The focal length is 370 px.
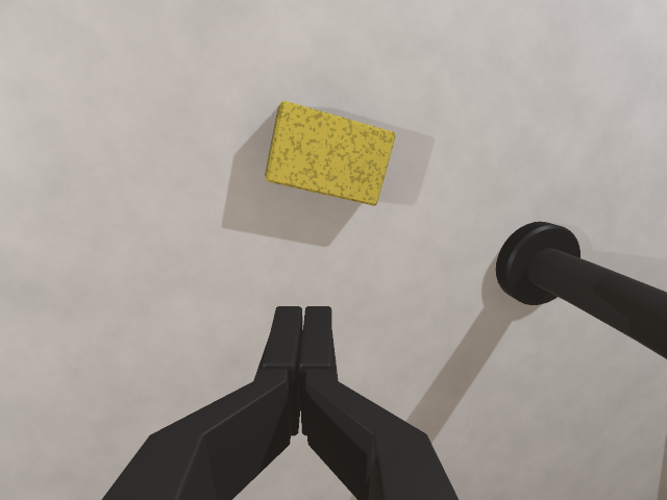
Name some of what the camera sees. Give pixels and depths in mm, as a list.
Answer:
- sponge [328,154]: 294 mm

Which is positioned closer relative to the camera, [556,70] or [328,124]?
[328,124]

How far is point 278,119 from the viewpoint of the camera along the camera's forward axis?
11.02 inches

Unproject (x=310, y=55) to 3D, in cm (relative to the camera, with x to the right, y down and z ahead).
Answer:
(-1.9, -16.0, 30.2)

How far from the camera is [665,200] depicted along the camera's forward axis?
1.378 ft

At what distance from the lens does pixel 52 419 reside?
344 millimetres

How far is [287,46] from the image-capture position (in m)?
0.297

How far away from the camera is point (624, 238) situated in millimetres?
423

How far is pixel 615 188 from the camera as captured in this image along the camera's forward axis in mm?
401

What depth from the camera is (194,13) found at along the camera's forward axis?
27.8cm

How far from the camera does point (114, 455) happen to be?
0.367m

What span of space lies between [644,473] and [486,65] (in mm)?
646

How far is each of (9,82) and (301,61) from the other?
21.4cm

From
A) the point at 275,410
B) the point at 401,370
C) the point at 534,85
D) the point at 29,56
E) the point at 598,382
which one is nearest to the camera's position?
the point at 275,410

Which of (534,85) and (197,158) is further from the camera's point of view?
(534,85)

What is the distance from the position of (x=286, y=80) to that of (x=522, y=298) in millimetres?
320

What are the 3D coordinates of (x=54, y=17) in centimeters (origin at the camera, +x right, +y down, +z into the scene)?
(-19.8, -16.6, 26.2)

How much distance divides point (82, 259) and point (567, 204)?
0.473 metres
